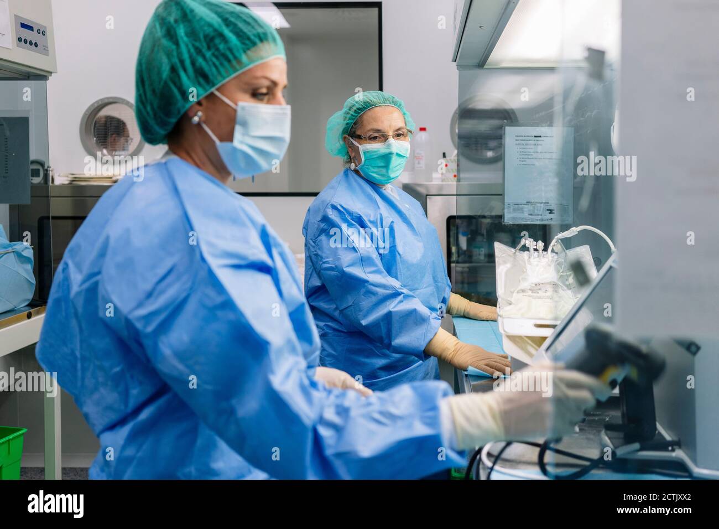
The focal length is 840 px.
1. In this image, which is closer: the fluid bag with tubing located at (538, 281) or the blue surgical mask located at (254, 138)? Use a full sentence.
Of the fluid bag with tubing located at (538, 281) and the blue surgical mask located at (254, 138), the shallower in depth is the blue surgical mask.
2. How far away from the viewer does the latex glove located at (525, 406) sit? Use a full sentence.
The latex glove located at (525, 406) has a depth from the camera of 3.5 feet.
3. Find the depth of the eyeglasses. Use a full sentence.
Looking through the camera, the eyeglasses are about 6.6 feet away.
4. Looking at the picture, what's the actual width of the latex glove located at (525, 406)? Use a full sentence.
The true width of the latex glove located at (525, 406) is 0.3 feet.
